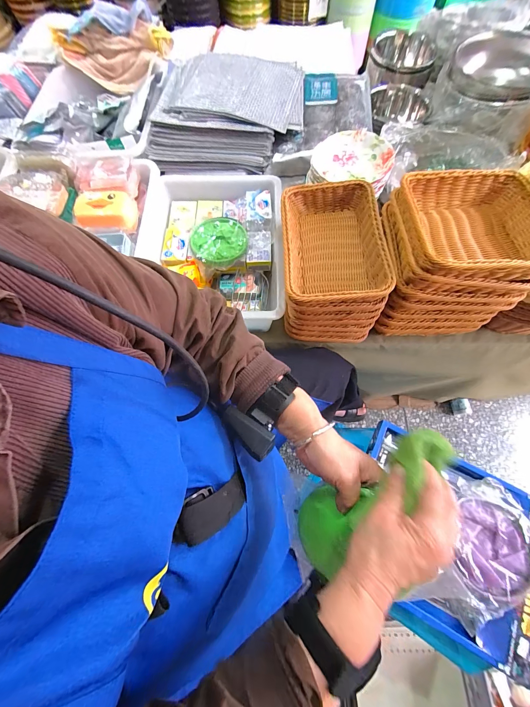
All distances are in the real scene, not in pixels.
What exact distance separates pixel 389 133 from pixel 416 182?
0.366 m

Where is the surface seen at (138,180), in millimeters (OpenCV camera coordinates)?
(-328, -449, 722)

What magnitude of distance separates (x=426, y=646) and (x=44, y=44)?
2.130m

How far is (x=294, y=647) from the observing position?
21.1cm

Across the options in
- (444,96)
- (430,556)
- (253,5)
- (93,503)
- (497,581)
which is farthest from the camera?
(253,5)

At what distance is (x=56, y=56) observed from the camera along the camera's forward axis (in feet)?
2.956

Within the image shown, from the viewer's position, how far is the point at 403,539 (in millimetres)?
243

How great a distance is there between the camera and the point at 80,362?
6.63 inches

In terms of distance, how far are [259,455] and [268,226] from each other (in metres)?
0.556

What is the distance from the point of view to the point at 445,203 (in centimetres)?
55.6

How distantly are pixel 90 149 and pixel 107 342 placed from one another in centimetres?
82.0

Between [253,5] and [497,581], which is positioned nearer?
[497,581]

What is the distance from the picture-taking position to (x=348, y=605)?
22.5 centimetres

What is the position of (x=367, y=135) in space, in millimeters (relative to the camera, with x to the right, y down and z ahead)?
(244, -517, 660)

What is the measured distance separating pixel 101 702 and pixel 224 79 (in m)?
1.112

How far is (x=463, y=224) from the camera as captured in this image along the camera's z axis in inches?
20.15

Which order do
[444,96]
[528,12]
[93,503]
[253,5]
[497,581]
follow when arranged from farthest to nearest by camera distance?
[253,5], [528,12], [444,96], [497,581], [93,503]

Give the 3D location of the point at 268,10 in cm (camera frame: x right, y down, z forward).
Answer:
(1.9, -178.9, 145.2)

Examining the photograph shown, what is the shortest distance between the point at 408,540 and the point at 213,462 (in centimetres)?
19.4

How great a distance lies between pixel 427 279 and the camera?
1.471 ft

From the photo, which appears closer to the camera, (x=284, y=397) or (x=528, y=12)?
(x=284, y=397)

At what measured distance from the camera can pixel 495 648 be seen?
0.414 m

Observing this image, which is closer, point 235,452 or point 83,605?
point 83,605
